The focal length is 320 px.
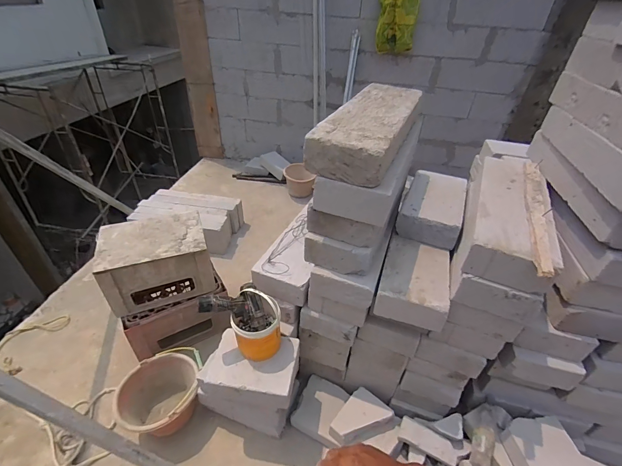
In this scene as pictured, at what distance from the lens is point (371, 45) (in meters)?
2.420

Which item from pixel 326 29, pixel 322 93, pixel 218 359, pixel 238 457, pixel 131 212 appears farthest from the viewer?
pixel 322 93

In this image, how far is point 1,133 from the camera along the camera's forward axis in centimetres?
126.4

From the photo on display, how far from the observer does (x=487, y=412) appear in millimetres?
1148

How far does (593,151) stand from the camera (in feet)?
2.930

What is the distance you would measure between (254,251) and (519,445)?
1553mm

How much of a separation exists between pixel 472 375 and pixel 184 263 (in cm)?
112.8

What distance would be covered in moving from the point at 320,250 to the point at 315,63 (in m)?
2.112

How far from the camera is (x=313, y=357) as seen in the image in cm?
125.0

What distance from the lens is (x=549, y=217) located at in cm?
90.3

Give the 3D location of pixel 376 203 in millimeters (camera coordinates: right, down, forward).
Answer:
(164, -74, 801)

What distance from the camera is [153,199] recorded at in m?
2.197

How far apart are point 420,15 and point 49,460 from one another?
3.148 m

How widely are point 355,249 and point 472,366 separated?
0.555 m

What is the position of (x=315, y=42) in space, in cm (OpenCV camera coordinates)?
(3.6, -146.5, 243.3)

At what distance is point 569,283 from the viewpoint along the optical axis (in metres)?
0.911

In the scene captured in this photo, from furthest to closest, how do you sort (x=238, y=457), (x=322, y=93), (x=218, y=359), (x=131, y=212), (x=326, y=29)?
(x=322, y=93)
(x=326, y=29)
(x=131, y=212)
(x=238, y=457)
(x=218, y=359)

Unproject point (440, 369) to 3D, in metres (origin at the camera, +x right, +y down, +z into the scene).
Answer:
(0.446, 0.468, 1.091)

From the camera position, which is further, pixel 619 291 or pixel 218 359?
pixel 218 359

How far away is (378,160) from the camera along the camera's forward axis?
2.387 ft

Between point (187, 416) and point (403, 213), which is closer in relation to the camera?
point (403, 213)

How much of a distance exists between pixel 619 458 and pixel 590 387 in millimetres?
413

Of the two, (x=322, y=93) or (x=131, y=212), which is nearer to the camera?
(x=131, y=212)
